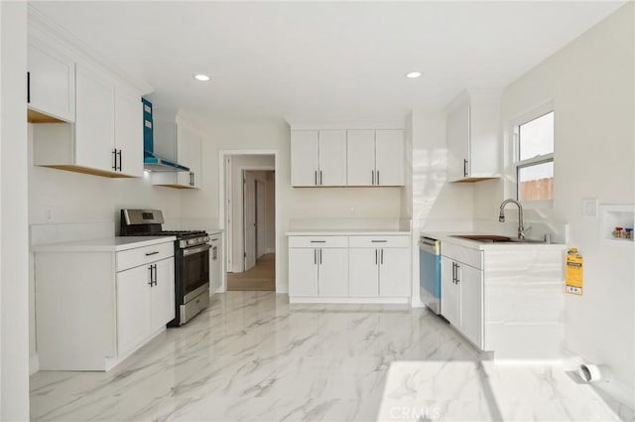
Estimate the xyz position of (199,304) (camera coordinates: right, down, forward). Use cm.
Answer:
(-129, 102, 378)

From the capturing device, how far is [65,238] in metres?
2.79

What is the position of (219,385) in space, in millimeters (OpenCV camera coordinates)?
(-648, 1157, 2283)

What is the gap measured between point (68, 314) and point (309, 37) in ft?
8.53

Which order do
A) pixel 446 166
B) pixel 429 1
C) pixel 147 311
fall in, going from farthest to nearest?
pixel 446 166 → pixel 147 311 → pixel 429 1

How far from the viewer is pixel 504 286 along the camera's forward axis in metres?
2.62

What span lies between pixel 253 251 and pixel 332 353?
4.85m

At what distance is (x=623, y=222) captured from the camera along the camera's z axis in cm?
213

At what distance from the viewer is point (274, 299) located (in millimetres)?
4512

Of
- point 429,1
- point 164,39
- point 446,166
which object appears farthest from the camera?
point 446,166

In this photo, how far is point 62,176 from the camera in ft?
9.15

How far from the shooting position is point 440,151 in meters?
4.21

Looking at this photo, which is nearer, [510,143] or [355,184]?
[510,143]

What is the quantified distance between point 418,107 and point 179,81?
262 centimetres

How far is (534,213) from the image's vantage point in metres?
2.96

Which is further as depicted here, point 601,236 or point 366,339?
point 366,339

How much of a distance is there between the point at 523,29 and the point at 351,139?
2447mm

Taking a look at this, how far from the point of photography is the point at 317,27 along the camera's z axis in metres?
2.26

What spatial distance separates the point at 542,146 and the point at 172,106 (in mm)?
3803

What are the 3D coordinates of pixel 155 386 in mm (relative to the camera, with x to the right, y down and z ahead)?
(-1070, 1159, 2273)

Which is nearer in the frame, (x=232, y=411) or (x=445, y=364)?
(x=232, y=411)

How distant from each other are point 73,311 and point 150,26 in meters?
2.05

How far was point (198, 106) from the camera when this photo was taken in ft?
13.2
